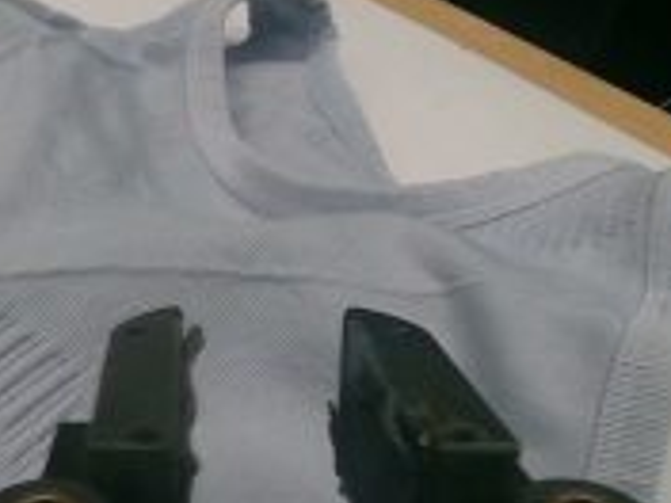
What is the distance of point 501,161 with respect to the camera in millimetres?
348

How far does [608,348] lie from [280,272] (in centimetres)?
7.0

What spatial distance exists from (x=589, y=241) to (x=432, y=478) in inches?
6.34

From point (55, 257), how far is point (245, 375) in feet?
0.158

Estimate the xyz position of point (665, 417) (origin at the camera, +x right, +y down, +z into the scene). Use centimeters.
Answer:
(6.3, 3.3, 17.3)

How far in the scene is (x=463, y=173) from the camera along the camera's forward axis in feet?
1.093

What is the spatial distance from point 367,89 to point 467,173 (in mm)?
64

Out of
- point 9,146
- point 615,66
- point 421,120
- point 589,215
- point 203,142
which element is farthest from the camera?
point 615,66

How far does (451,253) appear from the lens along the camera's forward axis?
0.202m

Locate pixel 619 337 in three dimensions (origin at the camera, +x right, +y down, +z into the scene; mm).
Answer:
(58, 18, 185)

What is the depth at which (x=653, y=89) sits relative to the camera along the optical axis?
1.712 meters

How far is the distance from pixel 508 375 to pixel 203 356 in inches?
2.53

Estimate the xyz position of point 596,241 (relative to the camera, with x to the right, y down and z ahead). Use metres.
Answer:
(0.064, -0.002, 0.224)

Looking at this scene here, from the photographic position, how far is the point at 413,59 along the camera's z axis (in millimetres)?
407

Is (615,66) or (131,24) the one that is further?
(615,66)

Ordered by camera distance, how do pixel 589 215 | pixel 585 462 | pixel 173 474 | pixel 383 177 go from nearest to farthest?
pixel 173 474
pixel 585 462
pixel 589 215
pixel 383 177

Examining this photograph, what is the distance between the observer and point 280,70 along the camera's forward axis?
1.051ft

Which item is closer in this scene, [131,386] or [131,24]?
[131,386]

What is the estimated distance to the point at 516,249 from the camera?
0.742 ft

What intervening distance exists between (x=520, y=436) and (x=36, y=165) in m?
0.134

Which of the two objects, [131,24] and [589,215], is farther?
[131,24]

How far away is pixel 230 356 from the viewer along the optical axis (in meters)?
0.178

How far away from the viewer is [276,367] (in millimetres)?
180
